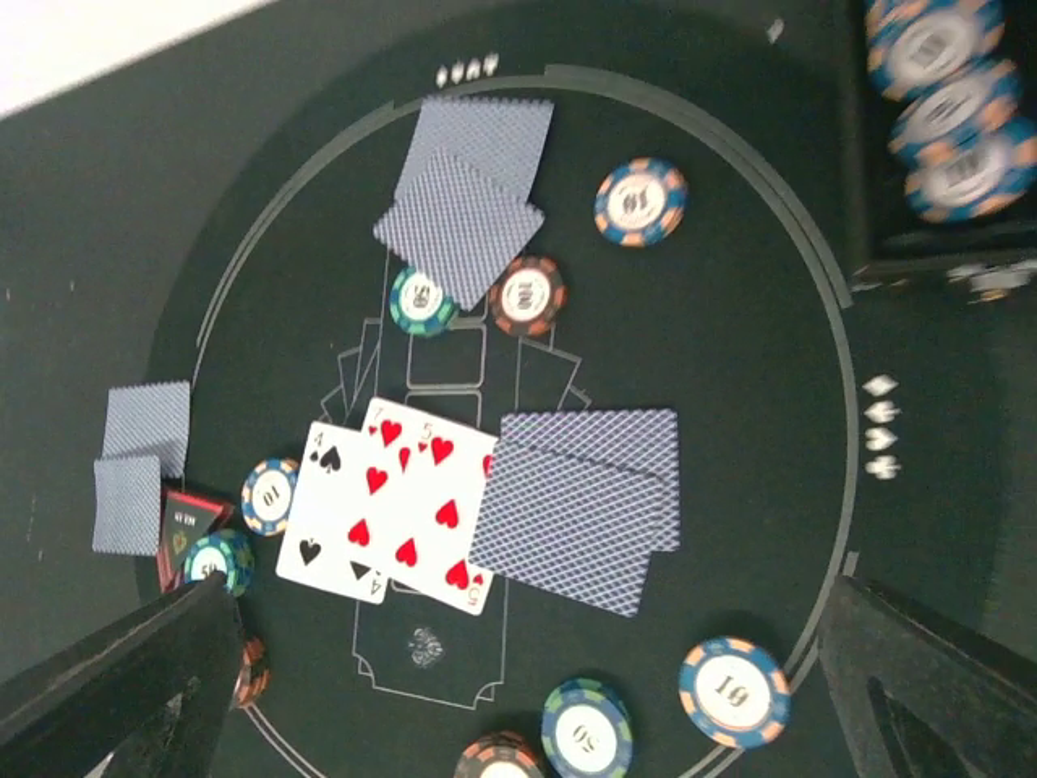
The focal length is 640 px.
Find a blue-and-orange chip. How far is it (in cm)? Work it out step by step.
Position in the image: (733, 689)
Edge pixels: (734, 637), (734, 748)
Size in pixels = 748 - 637 = 111 px
Actual size ≈ 4.1 cm
Distance from the camera = focal length * actual size / size in pixels = 640 * 4.1 / 111 = 23.6 cm
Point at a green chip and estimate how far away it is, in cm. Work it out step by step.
Position in the image: (584, 731)
Edge pixels: (541, 727), (629, 727)
Size in pixels = 629 - 541 = 88 px
Actual size ≈ 3.9 cm
Distance from the camera = focal length * actual size / size in pixels = 640 * 3.9 / 88 = 28.4 cm
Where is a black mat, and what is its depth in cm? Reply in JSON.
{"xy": [713, 324], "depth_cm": 28.4}
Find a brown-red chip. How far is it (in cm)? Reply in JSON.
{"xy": [527, 295], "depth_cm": 31.7}
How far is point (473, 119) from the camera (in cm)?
35.0
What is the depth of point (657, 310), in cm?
29.6
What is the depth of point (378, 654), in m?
0.326
